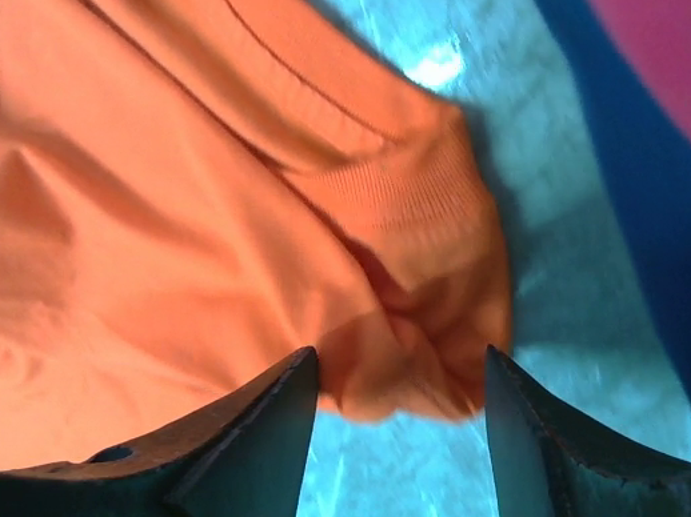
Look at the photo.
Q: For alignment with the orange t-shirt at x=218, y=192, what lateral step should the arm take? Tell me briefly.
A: That's 5.8 cm left.
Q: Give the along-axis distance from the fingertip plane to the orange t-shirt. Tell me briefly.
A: I'd say 4.8 cm.
